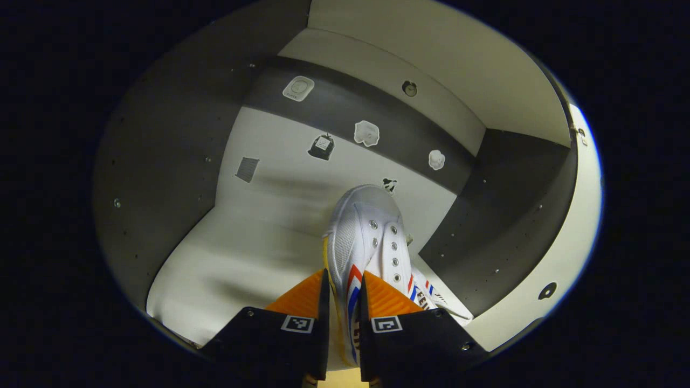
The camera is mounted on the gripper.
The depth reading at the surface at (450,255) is 0.314 m.
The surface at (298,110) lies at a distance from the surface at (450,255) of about 0.437 m.
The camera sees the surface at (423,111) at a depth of 0.260 m.
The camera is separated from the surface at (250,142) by 0.225 m.
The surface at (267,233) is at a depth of 0.263 m.
